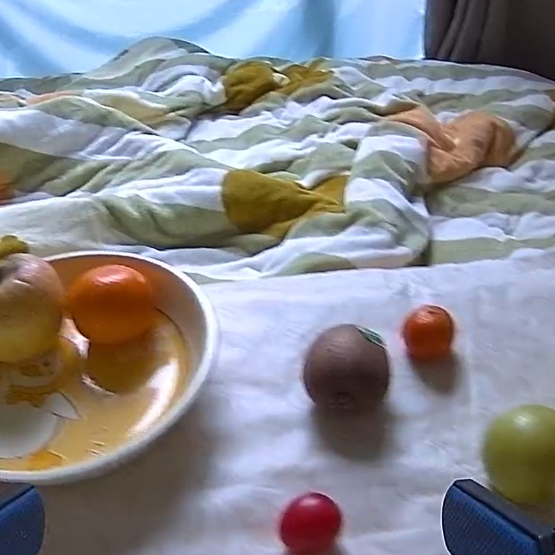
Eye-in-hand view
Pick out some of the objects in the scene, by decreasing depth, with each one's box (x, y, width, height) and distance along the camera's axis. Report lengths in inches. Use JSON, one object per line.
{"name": "orange fruit", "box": [66, 264, 91, 81], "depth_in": 15.4}
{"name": "orange fruit", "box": [402, 305, 53, 56], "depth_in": 15.1}
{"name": "small red fruit", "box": [279, 493, 63, 62], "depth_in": 11.7}

